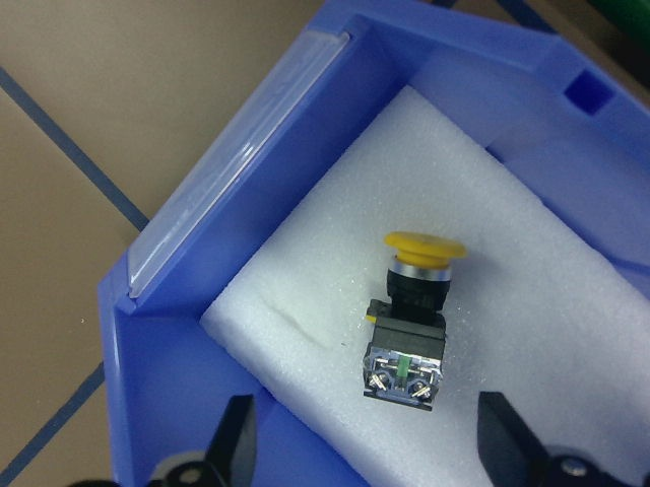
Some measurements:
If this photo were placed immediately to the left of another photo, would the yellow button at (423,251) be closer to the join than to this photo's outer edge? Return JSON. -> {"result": "yes"}
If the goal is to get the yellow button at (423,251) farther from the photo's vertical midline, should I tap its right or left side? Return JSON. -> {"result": "left"}
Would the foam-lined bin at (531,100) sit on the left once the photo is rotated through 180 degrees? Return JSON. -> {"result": "yes"}
